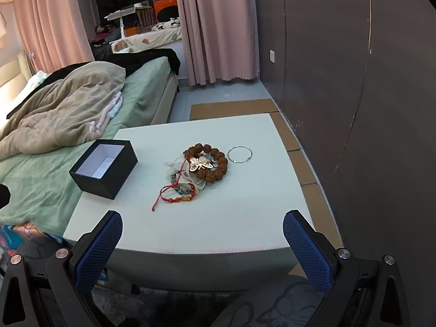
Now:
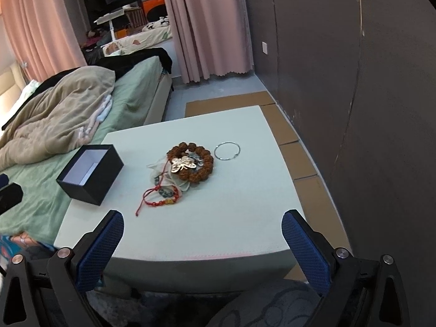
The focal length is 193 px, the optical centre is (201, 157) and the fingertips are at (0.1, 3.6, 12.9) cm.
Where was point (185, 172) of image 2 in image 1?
[202, 172]
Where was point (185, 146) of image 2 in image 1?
[201, 147]
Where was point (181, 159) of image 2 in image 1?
[199, 159]
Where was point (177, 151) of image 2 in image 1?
[194, 151]
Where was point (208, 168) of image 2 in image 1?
[223, 169]
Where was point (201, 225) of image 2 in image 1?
[217, 222]
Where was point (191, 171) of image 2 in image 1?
[207, 171]
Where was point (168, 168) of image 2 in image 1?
[186, 167]
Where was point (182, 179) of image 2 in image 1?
[199, 178]
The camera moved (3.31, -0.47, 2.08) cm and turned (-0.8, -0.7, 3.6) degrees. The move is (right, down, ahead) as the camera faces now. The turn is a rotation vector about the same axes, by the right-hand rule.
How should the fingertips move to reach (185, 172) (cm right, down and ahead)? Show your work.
In image 1: (202, 172)
Lens distortion: small
Corrected for the turn = (202, 172) rotated by (0.8, 0.7, -3.6) degrees = (205, 169)
Shift in x = 205 − 185 = 20 px
Pixels from centre = 205 − 201 = 4 px
Depth = (focal length × move right − pixels from centre × move ahead) ÷ shift = (193 × 3.31 − 4 × 2.08) ÷ 20 = (638.83 − 8.32) ÷ 20 = 630.51 ÷ 20 = 31.5 cm
Right of the camera = (x − centre x) × depth ÷ focal length = (185 − 201) × 31.5 ÷ 193 = -2.6 cm
Down from the camera = (y − centre y) × depth ÷ focal length = (172 − 157) × 31.5 ÷ 193 = 2.4 cm
From the fingertips = (right, down, depth) − fingertips = (-2.6, 2.4, 31.5) − (0.1, 3.6, 12.9) = (-2.7, -1.2, 18.6) cm
Between the fingers? no
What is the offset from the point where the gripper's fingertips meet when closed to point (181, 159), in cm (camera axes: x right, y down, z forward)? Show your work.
In image 1: (199, 159)
Lens distortion: small
Corrected for the turn = (199, 159) rotated by (0.8, 0.7, -3.6) degrees = (201, 156)
Shift in x = 201 − 181 = 20 px
Pixels from centre = 201 − 201 = 0 px
Depth = (focal length × move right − pixels from centre × move ahead) ÷ shift = (193 × 3.31 − 0 × 2.08) ÷ 20 = (638.83 − 0) ÷ 20 = 638.83 ÷ 20 = 31.9 cm
Right of the camera = (x − centre x) × depth ÷ focal length = (181 − 201) × 31.9 ÷ 193 = -3.3 cm
Down from the camera = (y − centre y) × depth ÷ focal length = (159 − 157) × 31.9 ÷ 193 = 0.3 cm
From the fingertips = (right, down, depth) − fingertips = (-3.3, 0.3, 31.9) − (0.1, 3.6, 12.9) = (-3.4, -3.3, 19.0) cm
Between the fingers? no
